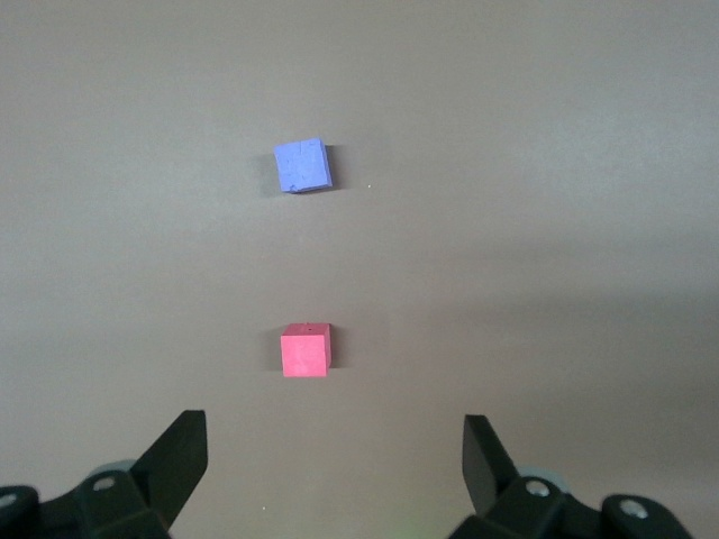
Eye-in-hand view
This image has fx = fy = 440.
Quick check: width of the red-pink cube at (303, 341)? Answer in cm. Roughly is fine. 7 cm
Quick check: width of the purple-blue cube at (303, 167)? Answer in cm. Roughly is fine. 6 cm
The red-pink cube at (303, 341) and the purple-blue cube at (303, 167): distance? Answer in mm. 231 mm
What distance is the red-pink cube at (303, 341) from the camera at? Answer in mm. 593 mm
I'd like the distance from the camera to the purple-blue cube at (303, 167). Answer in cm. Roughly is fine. 56 cm
